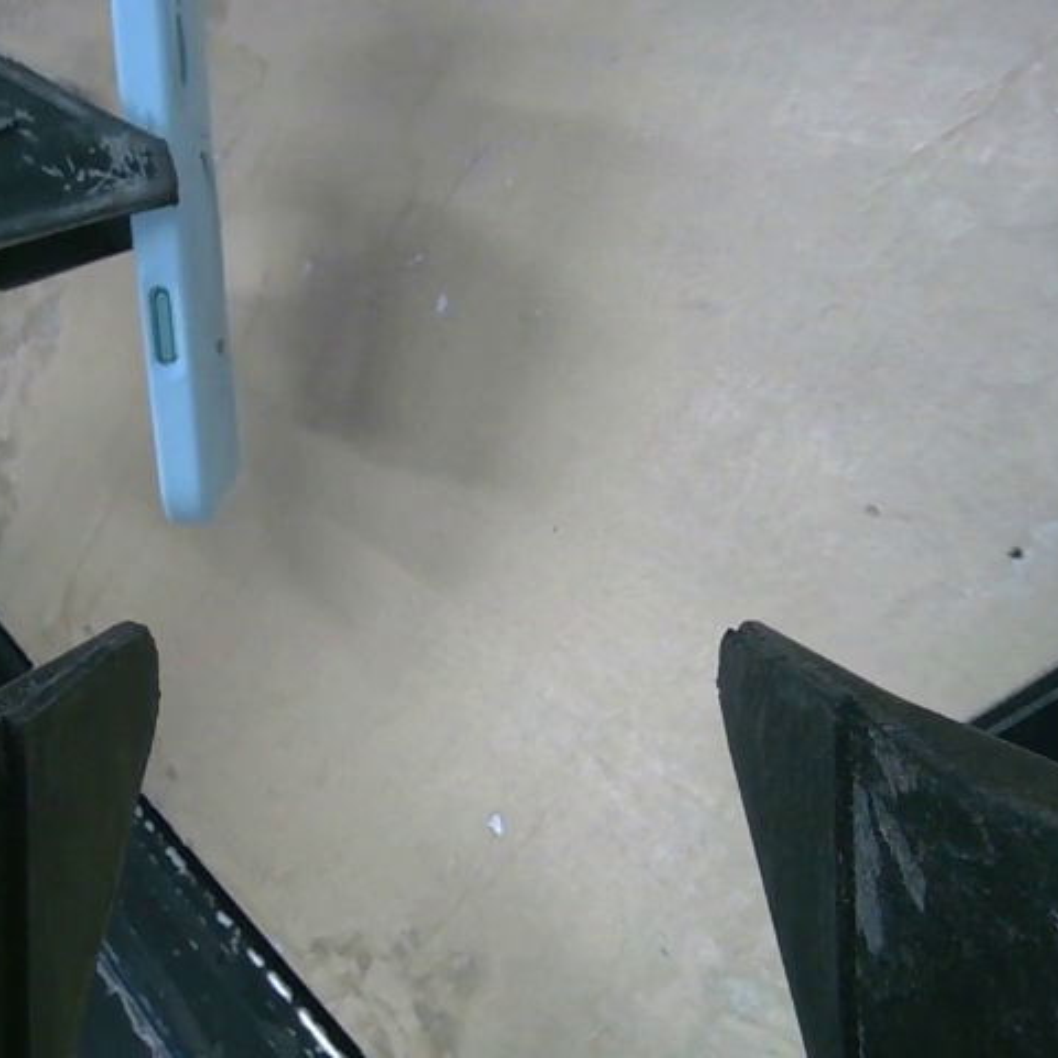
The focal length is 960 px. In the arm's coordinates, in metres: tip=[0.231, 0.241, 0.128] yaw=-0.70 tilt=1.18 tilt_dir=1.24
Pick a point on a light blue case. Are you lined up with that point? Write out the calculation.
Light blue case: pixel (199, 292)
Going straight down, the gripper lands at: (750, 656)
Offset right in the picture ≈ -0.094 m
Offset up in the picture ≈ 0.088 m
Picture right, in the arm's axes = (cos(yaw), sin(yaw)) = (cos(-0.70), sin(-0.70)) = (0.765, -0.644)
Picture up, in the arm's axes = (-sin(yaw), cos(yaw)) = (0.644, 0.765)
Move = offset right * picture right + offset up * picture up = -0.094 * (0.765, -0.644) + 0.088 * (0.644, 0.765) = (-0.015, 0.128) m
Target = tip + move = (0.231, 0.241) + (-0.015, 0.128) = (0.216, 0.369) m
Distance to move = sqrt((-0.015)^2 + 0.128^2) = 0.129 m
Lined up (within 0.02 m)? 0.129 >= 0.02, so no
